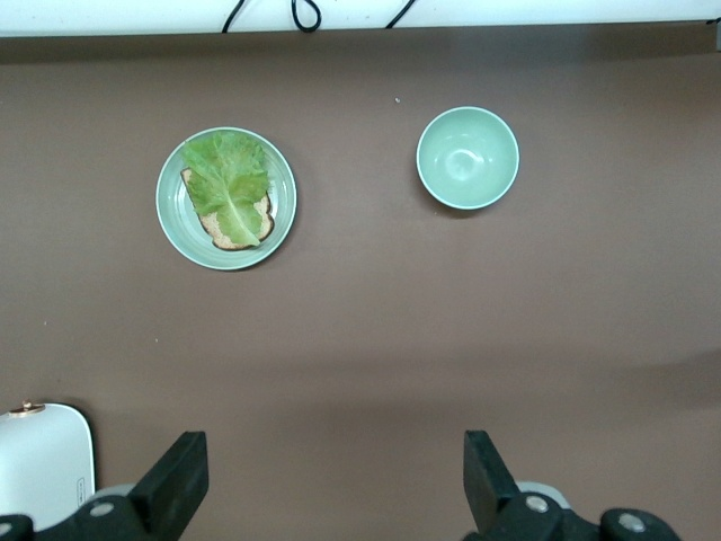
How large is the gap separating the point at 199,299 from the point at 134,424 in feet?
0.698

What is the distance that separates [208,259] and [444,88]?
0.418 meters

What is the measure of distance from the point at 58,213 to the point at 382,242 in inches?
19.07

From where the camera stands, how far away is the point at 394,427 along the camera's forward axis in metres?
0.636

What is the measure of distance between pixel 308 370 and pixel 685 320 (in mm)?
550

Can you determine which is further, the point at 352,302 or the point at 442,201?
the point at 352,302

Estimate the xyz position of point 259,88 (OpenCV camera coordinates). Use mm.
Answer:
(-152, -273, 633)

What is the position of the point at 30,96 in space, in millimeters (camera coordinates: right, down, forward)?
(-494, -266, 642)

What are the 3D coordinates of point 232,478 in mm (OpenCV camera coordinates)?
(-195, 301, 644)

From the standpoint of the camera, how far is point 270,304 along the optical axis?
0.638 m

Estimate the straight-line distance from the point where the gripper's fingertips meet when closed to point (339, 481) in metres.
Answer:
0.534

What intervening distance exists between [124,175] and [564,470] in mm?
778

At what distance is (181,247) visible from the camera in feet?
2.034

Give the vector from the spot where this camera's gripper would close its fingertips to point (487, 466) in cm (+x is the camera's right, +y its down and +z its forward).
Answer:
(4.5, -0.8, -4.1)

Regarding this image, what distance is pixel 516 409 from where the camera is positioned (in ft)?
2.070

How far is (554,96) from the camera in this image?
62.3 centimetres

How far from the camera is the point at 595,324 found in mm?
626

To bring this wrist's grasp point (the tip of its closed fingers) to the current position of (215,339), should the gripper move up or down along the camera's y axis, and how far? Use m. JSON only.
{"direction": "down", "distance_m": 0.032}

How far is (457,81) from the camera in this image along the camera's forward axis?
2.054 feet

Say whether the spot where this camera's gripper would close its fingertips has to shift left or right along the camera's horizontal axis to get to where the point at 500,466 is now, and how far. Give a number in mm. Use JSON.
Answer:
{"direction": "right", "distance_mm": 49}

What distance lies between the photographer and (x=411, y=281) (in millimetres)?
632

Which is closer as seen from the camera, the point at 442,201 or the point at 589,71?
the point at 442,201

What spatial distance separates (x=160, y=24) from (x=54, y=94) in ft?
0.622

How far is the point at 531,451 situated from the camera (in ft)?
2.071

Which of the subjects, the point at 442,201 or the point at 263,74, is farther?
the point at 263,74
